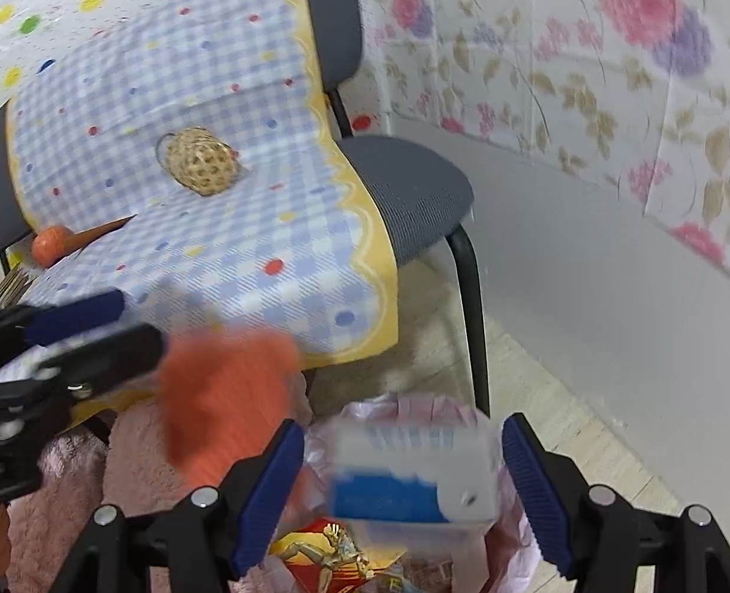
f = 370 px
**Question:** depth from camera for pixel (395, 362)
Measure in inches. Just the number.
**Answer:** 30.4

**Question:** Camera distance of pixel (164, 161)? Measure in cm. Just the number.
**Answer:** 50.2

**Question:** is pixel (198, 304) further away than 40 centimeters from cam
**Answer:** No

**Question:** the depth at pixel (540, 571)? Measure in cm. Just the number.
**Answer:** 38.8

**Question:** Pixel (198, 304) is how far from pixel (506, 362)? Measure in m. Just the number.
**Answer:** 0.638

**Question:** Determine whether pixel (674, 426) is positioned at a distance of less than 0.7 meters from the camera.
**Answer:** Yes

